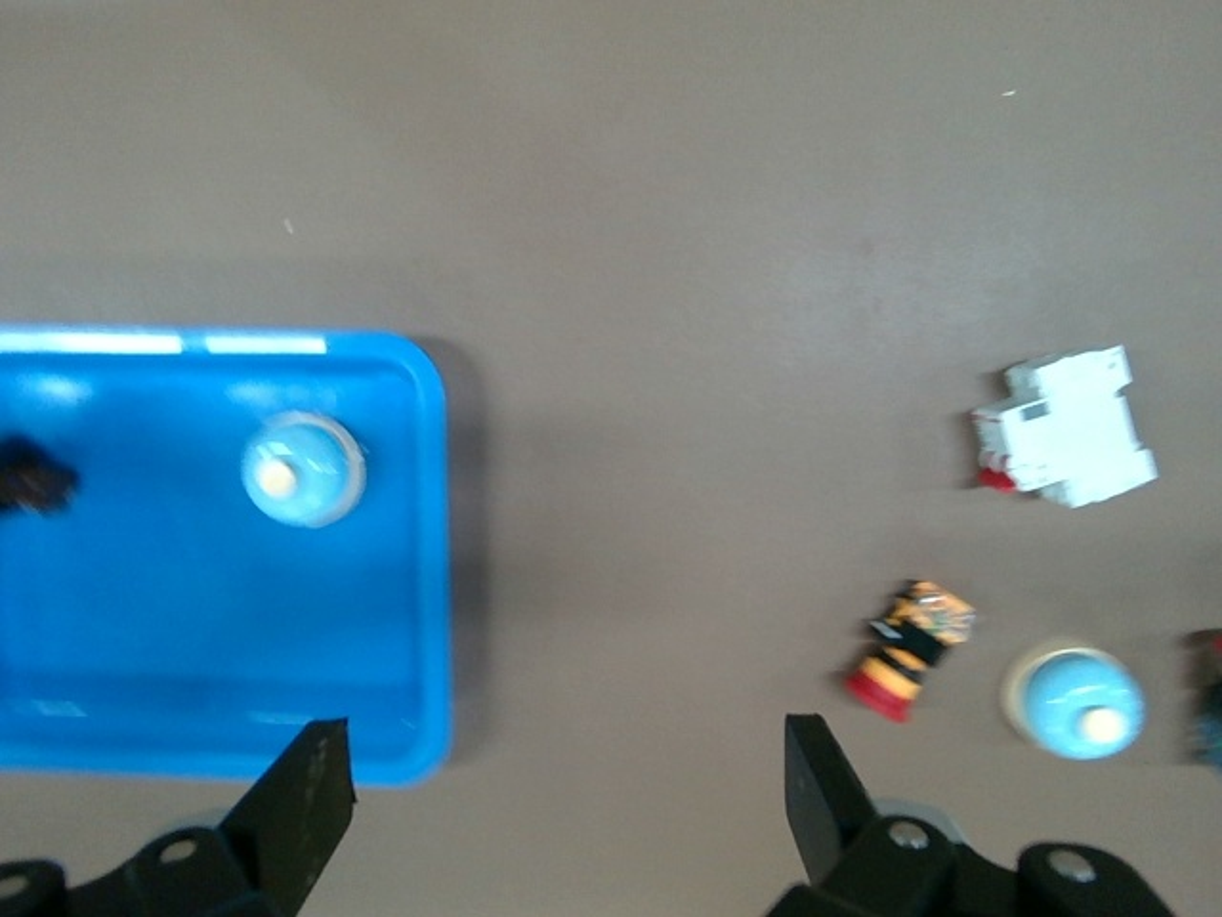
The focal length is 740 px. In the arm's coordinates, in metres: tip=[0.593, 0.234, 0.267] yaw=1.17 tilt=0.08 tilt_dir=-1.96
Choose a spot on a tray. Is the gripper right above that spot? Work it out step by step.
Tray: at (430, 575)
Spot straight below the gripper: (629, 509)
Gap right in the image ≈ -0.110 m
Gap up in the image ≈ -0.033 m
Image right, in the arm's axes = (cos(yaw), sin(yaw)) = (cos(1.17), sin(1.17)) = (0.390, 0.921)
Image up, in the arm's axes = (-sin(yaw), cos(yaw)) = (-0.921, 0.390)
Move = gap right × image right + gap up × image up = -0.110 × (0.390, 0.921) + (-0.033) × (-0.921, 0.390) = (-0.013, -0.114) m
New position = tip + move = (0.593, 0.234) + (-0.013, -0.114) = (0.580, 0.120) m
Distance to move = √((-0.013)² + (-0.114)²) = 0.115 m
Lined up (within 0.02 m)? 0.115 ≥ 0.02, so no
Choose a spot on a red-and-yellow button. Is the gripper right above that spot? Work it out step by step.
Red-and-yellow button: at (915, 648)
Spot straight below the gripper: (629, 509)
Gap right in the image ≈ 0.158 m
Gap up in the image ≈ -0.074 m
Image right, in the arm's axes = (cos(yaw), sin(yaw)) = (cos(1.17), sin(1.17)) = (0.390, 0.921)
Image up, in the arm's axes = (-sin(yaw), cos(yaw)) = (-0.921, 0.390)
Move = gap right × image right + gap up × image up = 0.158 × (0.390, 0.921) + (-0.074) × (-0.921, 0.390) = (0.130, 0.117) m
New position = tip + move = (0.593, 0.234) + (0.130, 0.117) = (0.723, 0.351) m
Distance to move = √(0.130² + 0.117²) = 0.175 m
Lined up (within 0.02 m)? 0.175 ≥ 0.02, so no
